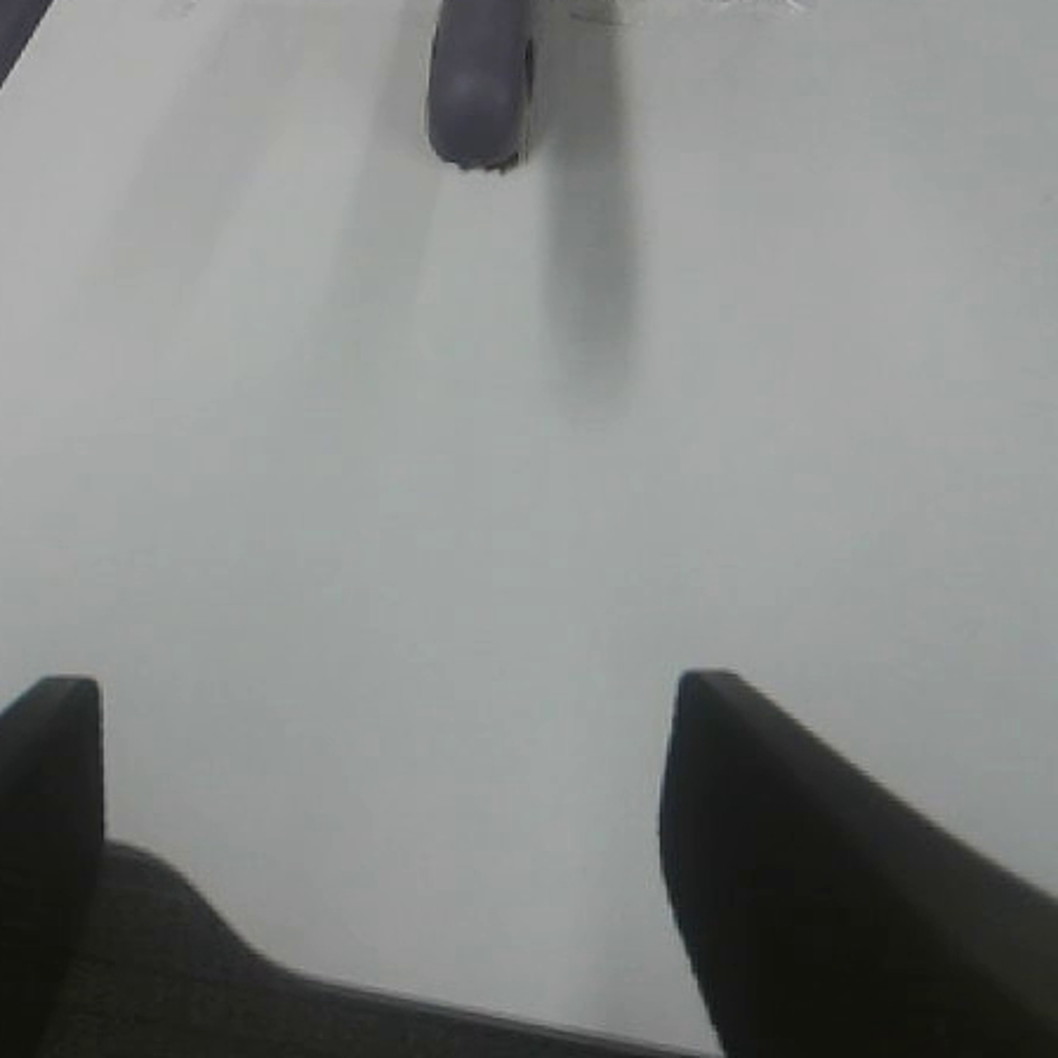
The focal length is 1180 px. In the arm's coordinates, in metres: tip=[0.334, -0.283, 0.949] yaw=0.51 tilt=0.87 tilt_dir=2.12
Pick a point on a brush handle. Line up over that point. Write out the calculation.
Brush handle: at (481, 55)
Where the gripper would land: (392, 977)
Error right in the image: about 0.026 m
Error up in the image: about 0.210 m
Image right, in the arm's axes = (cos(yaw), sin(yaw)) = (cos(0.51), sin(0.51)) = (0.873, 0.488)
Image up, in the arm's axes = (-sin(yaw), cos(yaw)) = (-0.488, 0.873)
Move = error right * image right + error up * image up = 0.026 * (0.873, 0.488) + 0.210 * (-0.488, 0.873) = (-0.080, 0.196) m
New position = tip + move = (0.334, -0.283) + (-0.080, 0.196) = (0.254, -0.087) m
Distance to move = sqrt((-0.080)^2 + 0.196^2) = 0.212 m
Lined up before moving (within 0.02 m)? 0.212 >= 0.02, so no
